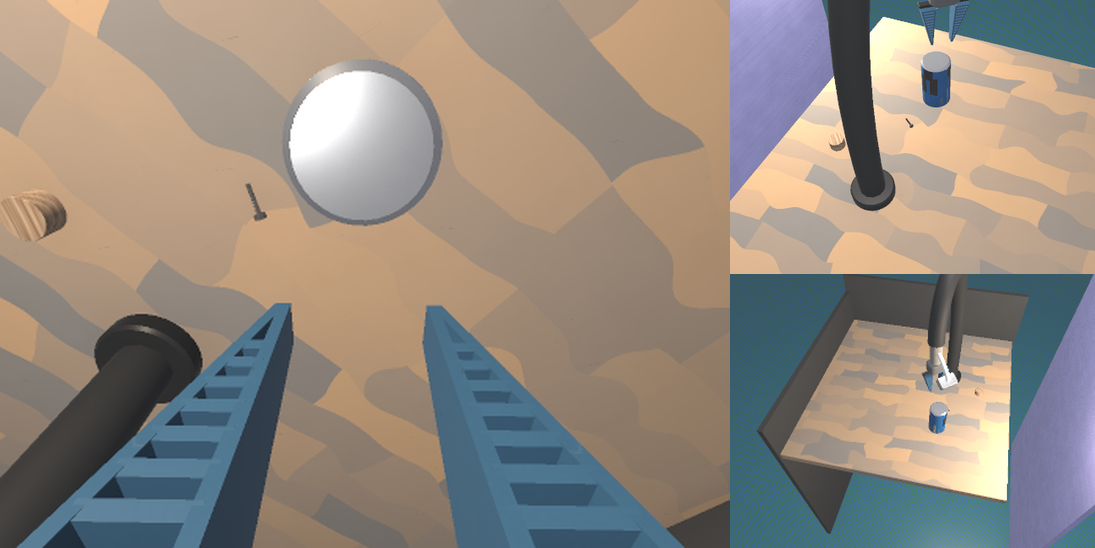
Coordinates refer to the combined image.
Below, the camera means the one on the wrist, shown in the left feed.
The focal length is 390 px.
What's the distance between the bolt at x=256, y=206 and the can at x=361, y=142? Answer: Approximately 15.6 cm
Based on this photo, what's the distance between the surface at x=550, y=210 and the cylinder at x=31, y=213? Answer: Approximately 37.8 cm
Camera distance of the can at x=361, y=142? Answer: Approximately 15.8 cm
